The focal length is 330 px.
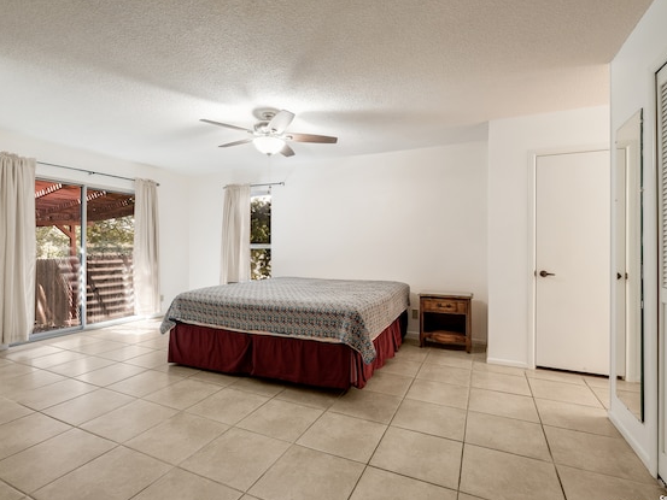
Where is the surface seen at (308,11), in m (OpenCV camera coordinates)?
(-0.14, -1.28, 1.77)

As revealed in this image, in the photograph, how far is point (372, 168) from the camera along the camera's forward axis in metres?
4.63

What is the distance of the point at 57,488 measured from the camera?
1525 mm

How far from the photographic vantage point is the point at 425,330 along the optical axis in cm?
405

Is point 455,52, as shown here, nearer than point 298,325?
Yes

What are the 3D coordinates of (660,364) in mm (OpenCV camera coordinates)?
(1612, 566, 1668)

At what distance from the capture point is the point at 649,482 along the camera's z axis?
5.35 ft

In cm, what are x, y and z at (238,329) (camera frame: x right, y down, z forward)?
(-85, 71, 291)

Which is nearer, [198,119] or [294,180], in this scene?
[198,119]

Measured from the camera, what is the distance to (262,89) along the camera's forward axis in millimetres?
2615

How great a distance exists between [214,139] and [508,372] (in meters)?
3.98

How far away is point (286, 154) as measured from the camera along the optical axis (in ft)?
11.3

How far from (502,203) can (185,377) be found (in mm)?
3436

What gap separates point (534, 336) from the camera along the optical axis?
319 cm

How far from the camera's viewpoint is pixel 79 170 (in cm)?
432

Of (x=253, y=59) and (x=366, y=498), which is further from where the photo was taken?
(x=253, y=59)

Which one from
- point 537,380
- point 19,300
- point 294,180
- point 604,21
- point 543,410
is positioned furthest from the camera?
point 294,180

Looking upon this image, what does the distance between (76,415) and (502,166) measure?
4.11 m

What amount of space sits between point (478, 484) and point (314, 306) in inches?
60.5

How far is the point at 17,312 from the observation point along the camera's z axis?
367 centimetres

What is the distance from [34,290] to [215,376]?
272 centimetres

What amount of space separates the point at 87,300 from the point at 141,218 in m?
1.39

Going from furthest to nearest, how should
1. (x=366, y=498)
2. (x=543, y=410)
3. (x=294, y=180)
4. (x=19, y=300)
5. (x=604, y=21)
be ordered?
(x=294, y=180), (x=19, y=300), (x=543, y=410), (x=604, y=21), (x=366, y=498)
